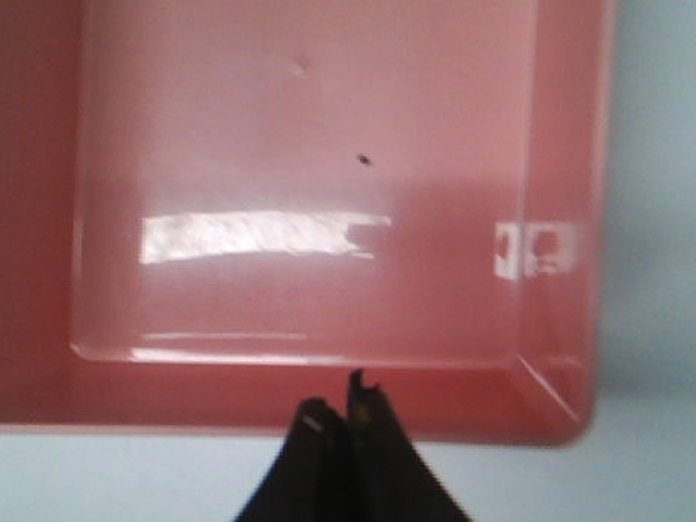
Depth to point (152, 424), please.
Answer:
268 mm
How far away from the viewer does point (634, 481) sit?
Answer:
355 mm
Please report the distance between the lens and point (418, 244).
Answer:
353 mm
